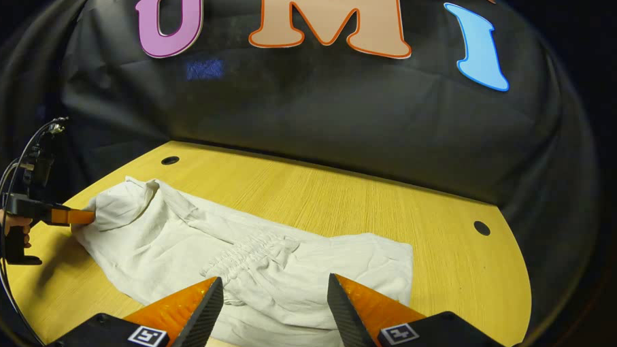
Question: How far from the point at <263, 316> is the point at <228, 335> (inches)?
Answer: approx 1.9 in

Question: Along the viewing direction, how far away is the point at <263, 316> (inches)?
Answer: It's roughly 7.2 in from the lens.

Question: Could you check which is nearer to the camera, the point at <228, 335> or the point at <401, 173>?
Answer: The point at <228, 335> sits closer.

